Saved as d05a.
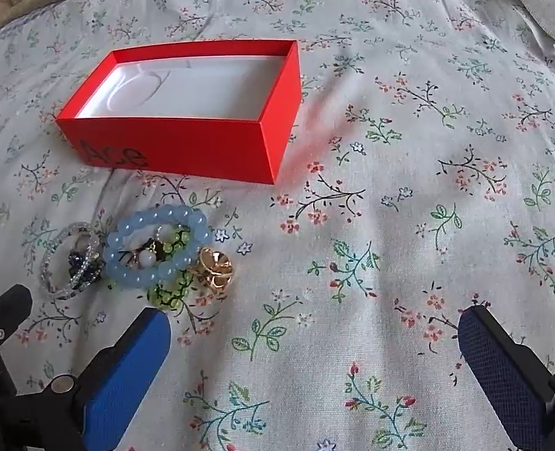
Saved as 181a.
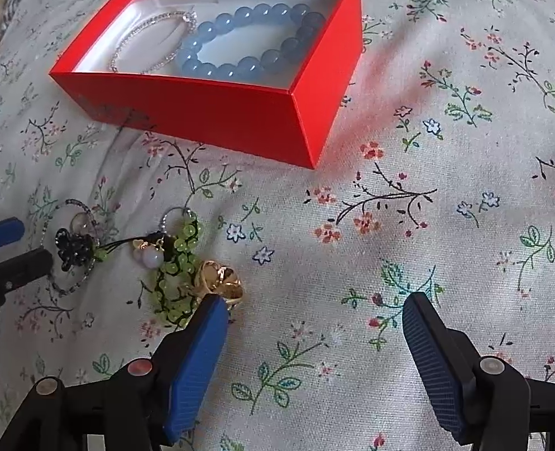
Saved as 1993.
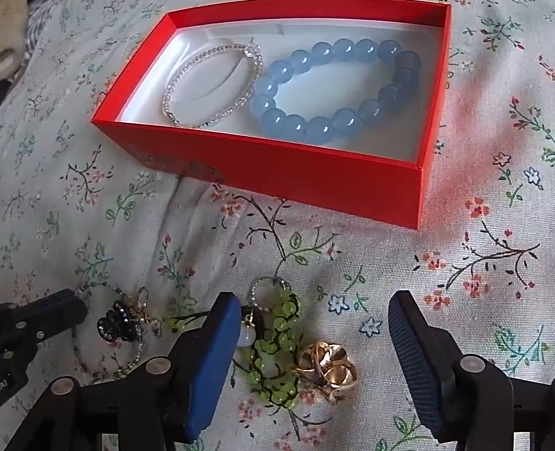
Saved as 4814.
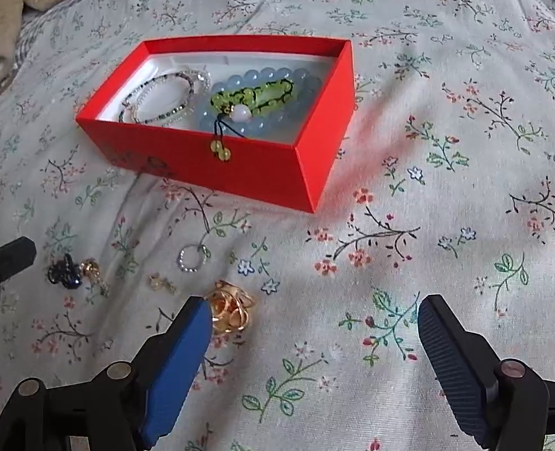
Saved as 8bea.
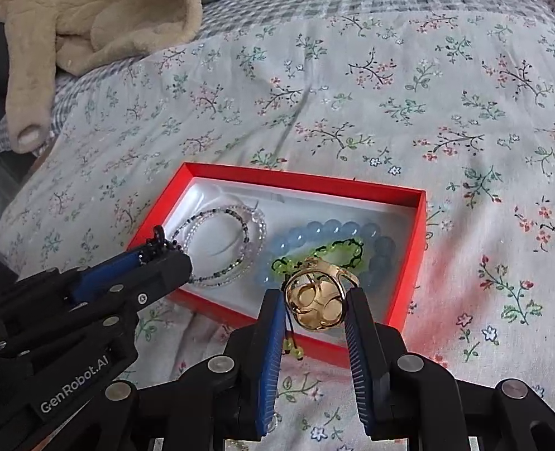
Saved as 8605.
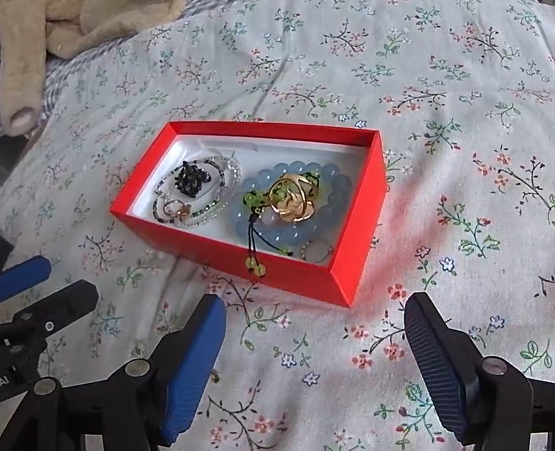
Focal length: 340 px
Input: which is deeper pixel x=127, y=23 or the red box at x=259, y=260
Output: Pixel x=127, y=23.
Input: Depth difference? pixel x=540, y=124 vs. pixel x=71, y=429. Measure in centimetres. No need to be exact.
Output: 15 centimetres.
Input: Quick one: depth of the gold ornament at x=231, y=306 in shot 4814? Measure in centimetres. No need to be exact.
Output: 17 centimetres.
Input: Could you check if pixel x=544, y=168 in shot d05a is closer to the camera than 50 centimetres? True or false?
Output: True.
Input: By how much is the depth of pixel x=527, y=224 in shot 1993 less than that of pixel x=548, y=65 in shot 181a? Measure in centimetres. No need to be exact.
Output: 3 centimetres.
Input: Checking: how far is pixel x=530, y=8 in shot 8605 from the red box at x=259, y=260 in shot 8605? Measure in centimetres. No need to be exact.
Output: 43 centimetres.
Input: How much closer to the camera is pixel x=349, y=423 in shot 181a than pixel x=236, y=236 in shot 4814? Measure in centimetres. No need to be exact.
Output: 7 centimetres.
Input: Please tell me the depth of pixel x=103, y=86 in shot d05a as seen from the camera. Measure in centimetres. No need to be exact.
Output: 26 centimetres.
